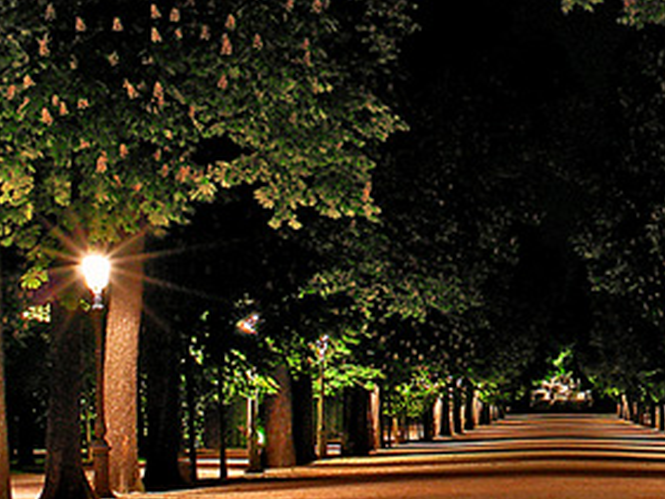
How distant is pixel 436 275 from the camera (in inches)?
2122

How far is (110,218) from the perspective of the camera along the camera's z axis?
33125 millimetres

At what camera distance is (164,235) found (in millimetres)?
43179

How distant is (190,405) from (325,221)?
4.99m

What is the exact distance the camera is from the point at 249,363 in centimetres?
5013

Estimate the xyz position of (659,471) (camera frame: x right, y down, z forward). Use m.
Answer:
(7.31, 5.01, 51.79)

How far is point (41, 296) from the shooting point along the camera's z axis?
1462 inches

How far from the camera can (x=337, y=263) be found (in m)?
50.3

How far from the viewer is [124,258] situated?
3969 cm

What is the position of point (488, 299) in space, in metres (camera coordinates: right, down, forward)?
(4.99, 1.60, 74.20)

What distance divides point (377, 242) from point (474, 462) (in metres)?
13.4

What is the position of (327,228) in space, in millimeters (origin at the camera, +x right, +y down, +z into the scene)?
(-90, -456, 49680)

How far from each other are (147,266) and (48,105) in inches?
617

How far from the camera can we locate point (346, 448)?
246 ft

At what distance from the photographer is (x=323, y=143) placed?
3313cm
